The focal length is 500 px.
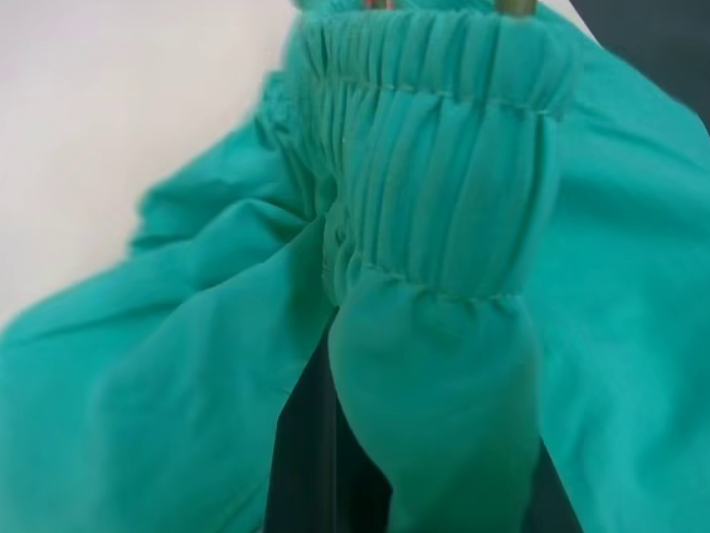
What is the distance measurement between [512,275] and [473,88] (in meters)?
0.022

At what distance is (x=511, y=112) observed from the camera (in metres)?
0.057

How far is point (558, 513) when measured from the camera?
5.9 cm

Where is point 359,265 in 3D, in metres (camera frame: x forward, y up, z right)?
(0.065, 0.000, 0.001)

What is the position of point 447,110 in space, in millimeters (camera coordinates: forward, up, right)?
(58, 18, 11)

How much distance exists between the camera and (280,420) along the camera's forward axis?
0.211ft

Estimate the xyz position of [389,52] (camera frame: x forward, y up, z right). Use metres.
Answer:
(0.061, 0.026, 0.004)

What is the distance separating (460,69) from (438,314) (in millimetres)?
29

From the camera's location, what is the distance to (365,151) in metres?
0.065

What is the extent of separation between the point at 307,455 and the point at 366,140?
4.0cm

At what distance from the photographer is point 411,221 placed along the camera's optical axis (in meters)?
0.061

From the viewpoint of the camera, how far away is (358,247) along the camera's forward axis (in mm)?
65

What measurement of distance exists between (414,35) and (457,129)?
0.012m

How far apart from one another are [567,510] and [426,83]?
54 millimetres

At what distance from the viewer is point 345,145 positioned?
68mm

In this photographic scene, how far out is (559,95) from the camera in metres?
0.056

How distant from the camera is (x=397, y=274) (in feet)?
0.201
